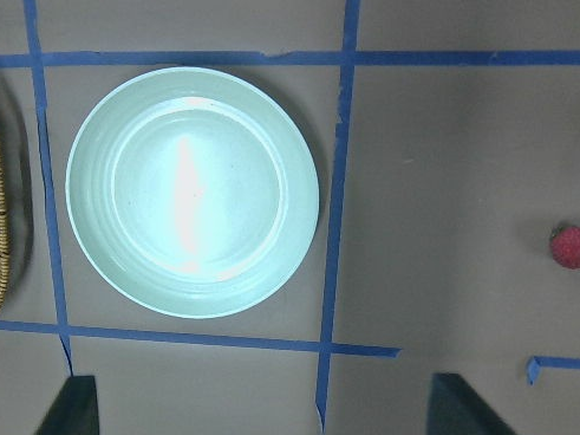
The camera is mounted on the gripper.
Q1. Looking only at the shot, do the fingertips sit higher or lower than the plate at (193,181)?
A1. Lower.

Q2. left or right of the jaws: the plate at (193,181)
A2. Left.

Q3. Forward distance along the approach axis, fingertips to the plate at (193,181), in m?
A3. 0.290 m.

